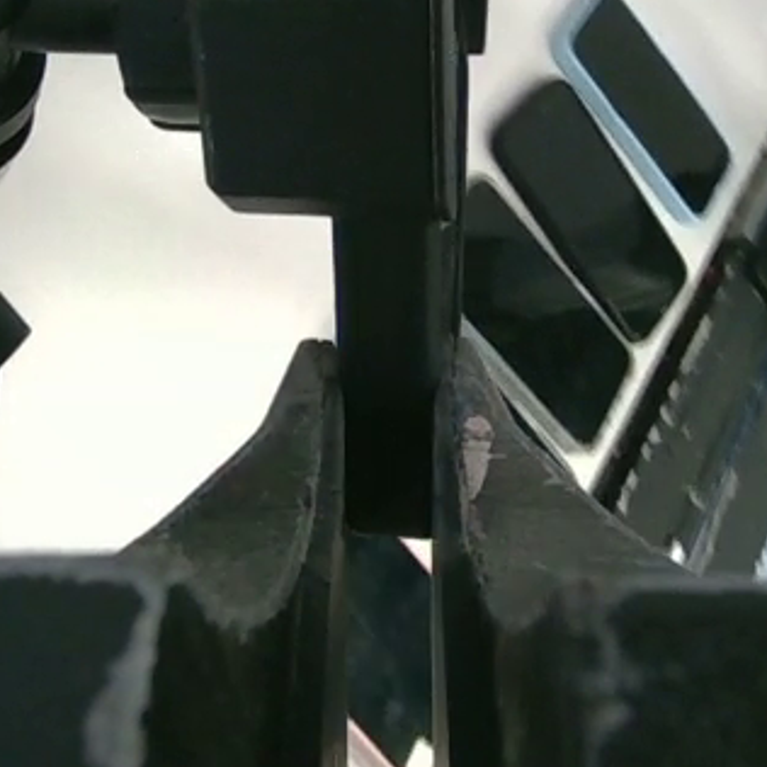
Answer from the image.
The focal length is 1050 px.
At its longest, the phone at (x=552, y=151) measures roughly 150 millimeters.
